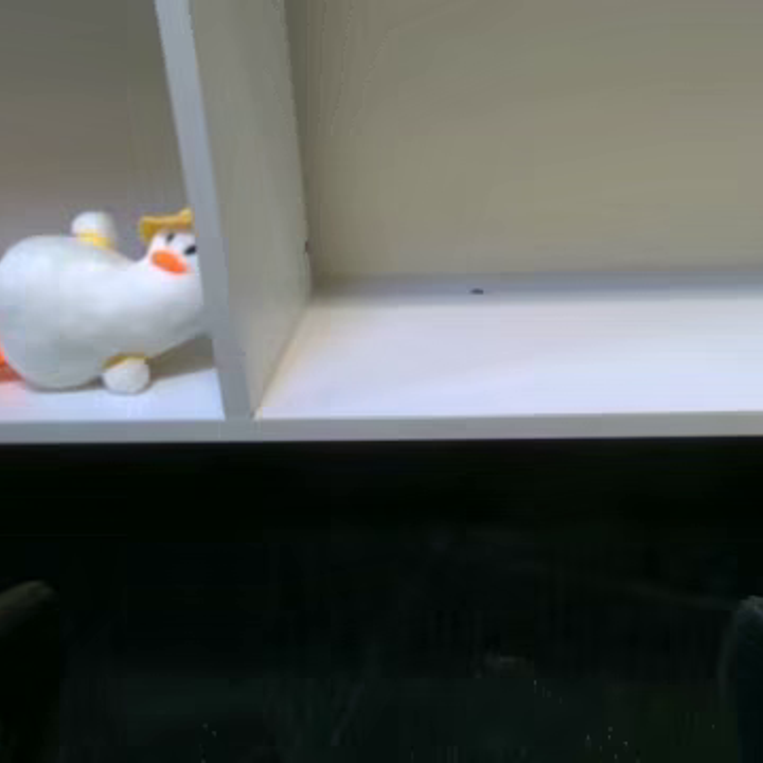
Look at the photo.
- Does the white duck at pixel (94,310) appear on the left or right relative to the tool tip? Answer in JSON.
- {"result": "left"}
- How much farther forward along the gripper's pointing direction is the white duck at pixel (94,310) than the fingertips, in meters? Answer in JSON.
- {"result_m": 0.224}
